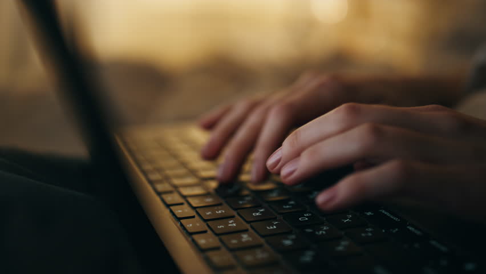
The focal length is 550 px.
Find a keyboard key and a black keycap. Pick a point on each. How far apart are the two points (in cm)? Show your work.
Keyboard key: at (306, 260), depth ≈ 16.3 cm
Black keycap: at (383, 218), depth ≈ 18.5 cm
Offset across the image ≈ 3.0 cm
Depth offset = 18.5 - 16.3 = 2.2 cm
Total distance = √(offset across the image² + depth offset²) = √(3.0² + 2.2²) = 3.7 cm
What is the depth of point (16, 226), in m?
0.16
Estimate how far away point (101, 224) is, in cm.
17.2
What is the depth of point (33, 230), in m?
0.16
